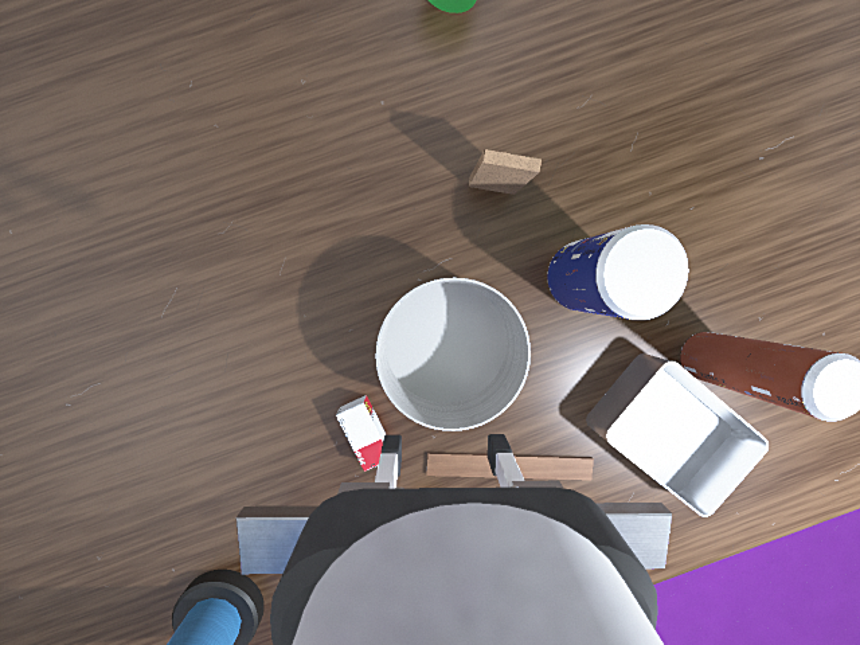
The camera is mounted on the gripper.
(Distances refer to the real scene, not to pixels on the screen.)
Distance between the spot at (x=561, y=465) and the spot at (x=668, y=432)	12.8 centimeters
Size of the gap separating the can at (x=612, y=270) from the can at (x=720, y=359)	10.2 centimeters
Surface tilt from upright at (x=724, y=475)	0°
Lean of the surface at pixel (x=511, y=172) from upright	2°
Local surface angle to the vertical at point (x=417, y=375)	90°
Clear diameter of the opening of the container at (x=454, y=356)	13.2 centimeters
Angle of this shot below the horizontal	83°
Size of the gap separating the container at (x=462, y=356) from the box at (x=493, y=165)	9.6 centimeters
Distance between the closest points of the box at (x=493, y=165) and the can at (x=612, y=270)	7.4 centimeters
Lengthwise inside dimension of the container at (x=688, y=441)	14.4 centimeters
